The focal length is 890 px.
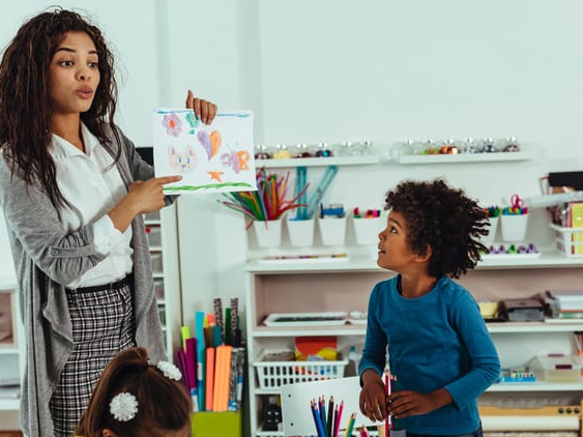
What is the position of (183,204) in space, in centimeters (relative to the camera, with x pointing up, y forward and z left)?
(6, 376, 45)

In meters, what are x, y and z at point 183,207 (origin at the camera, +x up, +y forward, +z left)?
(0.04, 3.76, 0.45)

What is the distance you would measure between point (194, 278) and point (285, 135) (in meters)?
0.76

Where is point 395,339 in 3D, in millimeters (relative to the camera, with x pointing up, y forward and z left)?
(-305, 2223, -262)

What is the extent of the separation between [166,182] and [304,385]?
595 millimetres

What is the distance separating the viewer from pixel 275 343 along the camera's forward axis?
3882mm

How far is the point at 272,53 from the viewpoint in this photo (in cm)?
400

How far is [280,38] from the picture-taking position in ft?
13.1

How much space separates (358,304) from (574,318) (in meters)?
0.95

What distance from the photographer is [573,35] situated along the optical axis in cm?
382

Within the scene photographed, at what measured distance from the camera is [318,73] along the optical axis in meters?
3.97

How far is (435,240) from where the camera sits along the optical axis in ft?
7.27

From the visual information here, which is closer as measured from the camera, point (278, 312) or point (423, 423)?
point (423, 423)

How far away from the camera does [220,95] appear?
3.81 meters

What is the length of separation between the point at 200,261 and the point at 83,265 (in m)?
1.91

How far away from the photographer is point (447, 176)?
12.8 ft

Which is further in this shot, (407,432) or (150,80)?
(150,80)

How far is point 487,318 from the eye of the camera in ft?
12.0

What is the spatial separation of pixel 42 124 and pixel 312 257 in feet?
6.60

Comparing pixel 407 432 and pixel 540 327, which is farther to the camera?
pixel 540 327

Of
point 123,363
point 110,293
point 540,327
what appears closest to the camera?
point 123,363

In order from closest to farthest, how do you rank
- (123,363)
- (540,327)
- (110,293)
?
1. (123,363)
2. (110,293)
3. (540,327)

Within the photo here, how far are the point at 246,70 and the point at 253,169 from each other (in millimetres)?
1641
